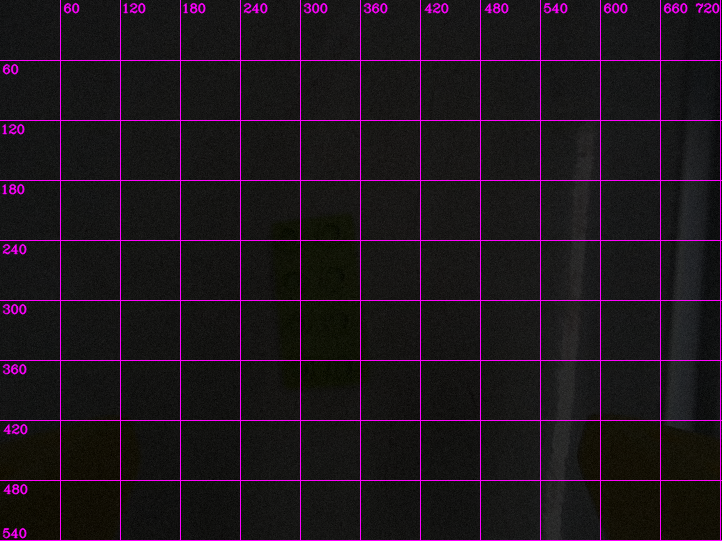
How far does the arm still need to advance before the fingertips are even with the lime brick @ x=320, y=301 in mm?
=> 74 mm
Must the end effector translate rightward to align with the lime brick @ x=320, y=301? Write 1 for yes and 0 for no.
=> 0
